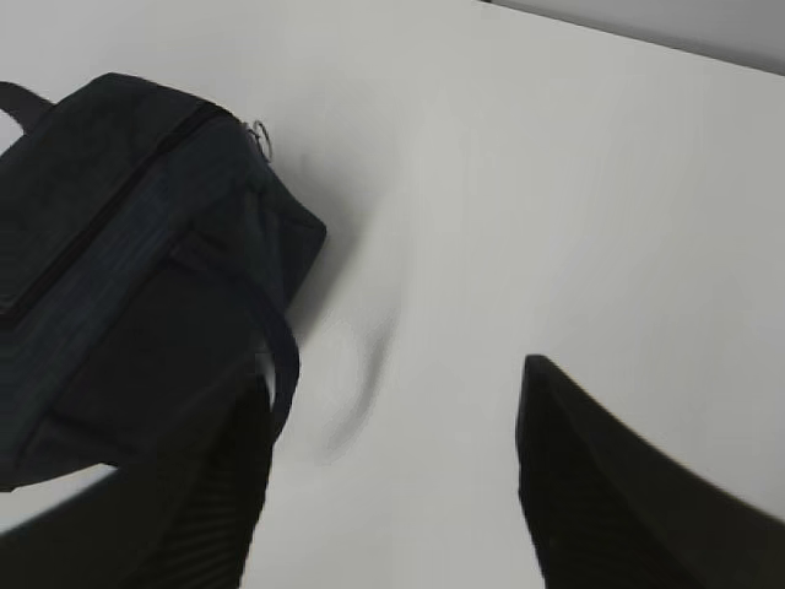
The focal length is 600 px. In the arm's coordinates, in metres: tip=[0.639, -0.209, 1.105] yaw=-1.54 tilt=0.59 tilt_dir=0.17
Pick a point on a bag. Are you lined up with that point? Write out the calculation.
Bag: pixel (160, 250)
Spot straight below the gripper: (421, 374)
Offset right in the picture ≈ -0.124 m
Offset up in the picture ≈ 0.063 m
Picture right, in the arm's axes = (cos(yaw), sin(yaw)) = (cos(-1.54), sin(-1.54)) = (0.031, -1.000)
Picture up, in the arm's axes = (-sin(yaw), cos(yaw)) = (1.000, 0.031)
Move = offset right × picture right + offset up × picture up = -0.124 × (0.031, -1.000) + 0.063 × (1.000, 0.031) = (0.059, 0.126) m
Goal = tip + move = (0.639, -0.209) + (0.059, 0.126) = (0.698, -0.083) m
Length of the move = √(0.059² + 0.126²) = 0.139 m
Lined up (within 0.02 m)? 0.139 ≥ 0.02, so no
